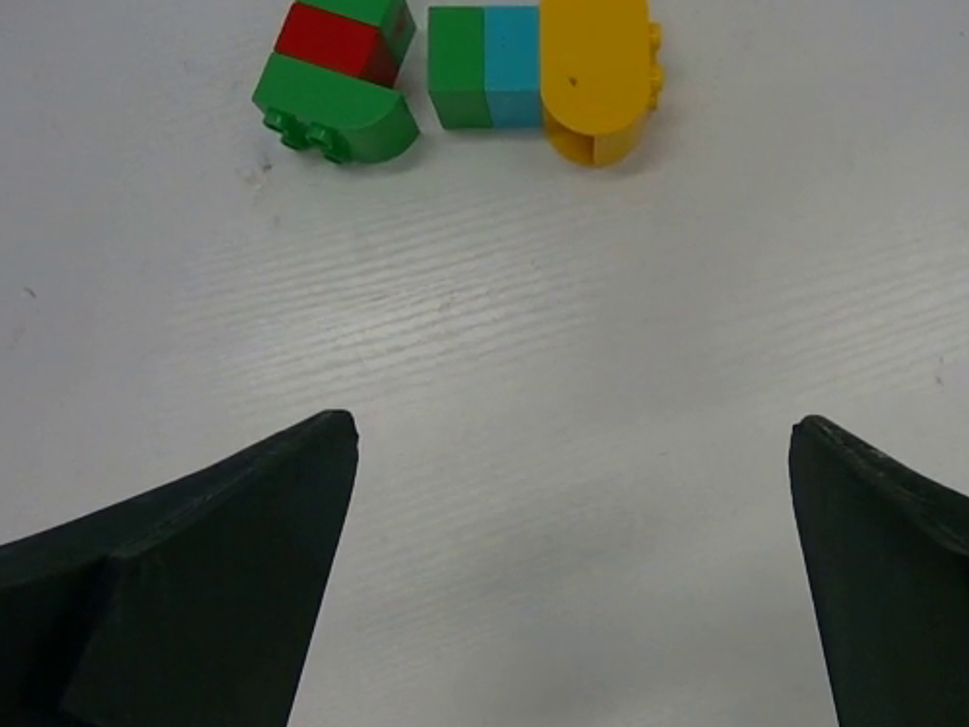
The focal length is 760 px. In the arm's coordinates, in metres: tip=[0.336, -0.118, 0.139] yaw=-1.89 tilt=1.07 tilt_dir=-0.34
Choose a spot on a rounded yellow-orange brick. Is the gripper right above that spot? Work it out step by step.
Rounded yellow-orange brick: pixel (599, 66)
Where the gripper would land: (562, 455)
Gap right in the picture ≈ 0.010 m
Gap up in the picture ≈ 0.129 m
Picture right, in the arm's axes = (cos(yaw), sin(yaw)) = (cos(-1.89), sin(-1.89)) = (-0.314, -0.949)
Picture up, in the arm's axes = (-sin(yaw), cos(yaw)) = (0.949, -0.314)
Move = gap right × picture right + gap up × picture up = 0.010 × (-0.314, -0.949) + 0.129 × (0.949, -0.314) = (0.119, -0.050) m
Target = tip + move = (0.336, -0.118) + (0.119, -0.050) = (0.455, -0.168) m
Distance to move = √(0.119² + (-0.050)²) = 0.129 m
Lined up (within 0.02 m)? 0.129 ≥ 0.02, so no
